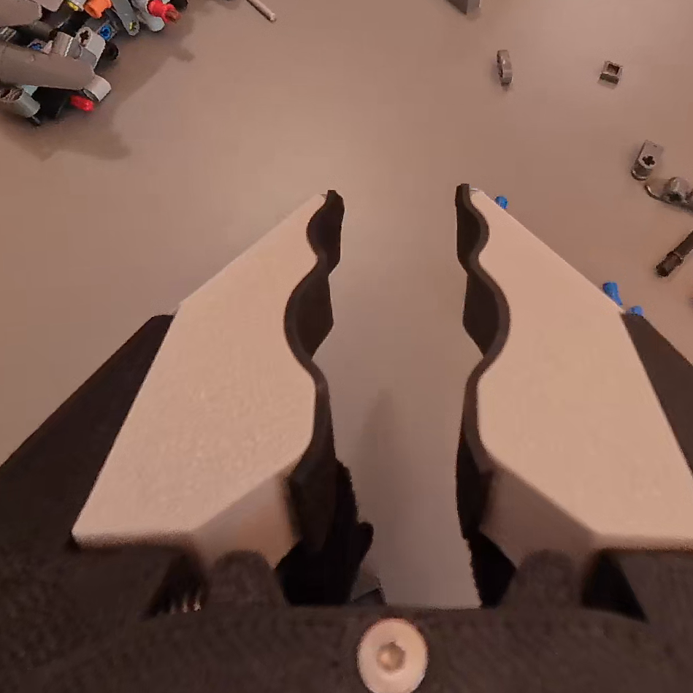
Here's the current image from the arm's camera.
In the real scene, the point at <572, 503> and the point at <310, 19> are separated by 9.7 in, point to point.
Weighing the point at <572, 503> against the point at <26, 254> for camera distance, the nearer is the point at <572, 503>.
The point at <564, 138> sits 8.6 in from the camera.
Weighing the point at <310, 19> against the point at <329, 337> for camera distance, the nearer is the point at <329, 337>.
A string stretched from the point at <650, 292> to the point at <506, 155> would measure 2.9 in.
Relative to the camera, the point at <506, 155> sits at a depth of 8.6 in.
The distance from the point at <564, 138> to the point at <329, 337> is 4.8 in.
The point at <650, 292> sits 7.8 in from the camera.
